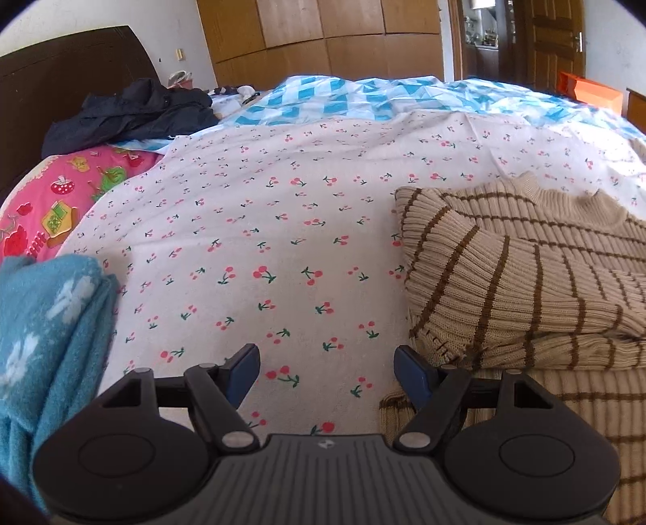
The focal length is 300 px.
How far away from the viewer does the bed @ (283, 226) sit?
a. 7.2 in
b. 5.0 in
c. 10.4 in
c
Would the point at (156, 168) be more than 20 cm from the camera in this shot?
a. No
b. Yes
b
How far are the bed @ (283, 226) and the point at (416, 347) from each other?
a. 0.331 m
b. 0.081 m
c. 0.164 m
c
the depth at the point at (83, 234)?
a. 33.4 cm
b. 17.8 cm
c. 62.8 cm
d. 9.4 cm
a
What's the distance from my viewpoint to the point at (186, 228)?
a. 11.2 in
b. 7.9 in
a
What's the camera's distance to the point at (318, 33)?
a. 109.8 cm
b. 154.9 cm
b
